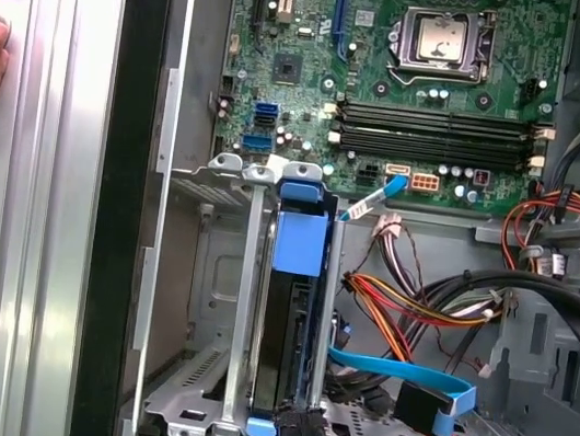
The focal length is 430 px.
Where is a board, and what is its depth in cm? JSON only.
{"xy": [531, 34], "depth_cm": 31.4}
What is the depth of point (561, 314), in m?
0.235
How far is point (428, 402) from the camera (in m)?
0.137
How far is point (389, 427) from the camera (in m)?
0.267
